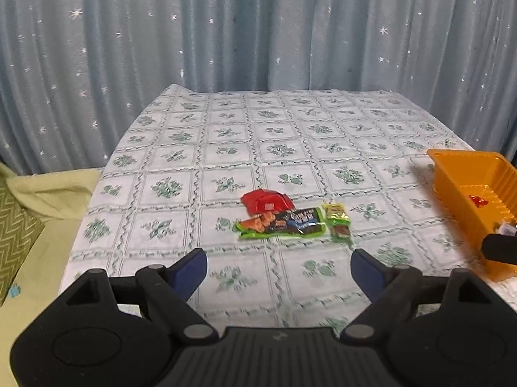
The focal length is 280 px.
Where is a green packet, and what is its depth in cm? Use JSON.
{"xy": [305, 223], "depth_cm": 35.3}
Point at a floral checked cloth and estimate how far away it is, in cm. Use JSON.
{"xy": [176, 178], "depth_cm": 43.5}
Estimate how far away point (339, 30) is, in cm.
77.4
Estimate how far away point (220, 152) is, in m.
0.488
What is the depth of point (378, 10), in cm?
70.9
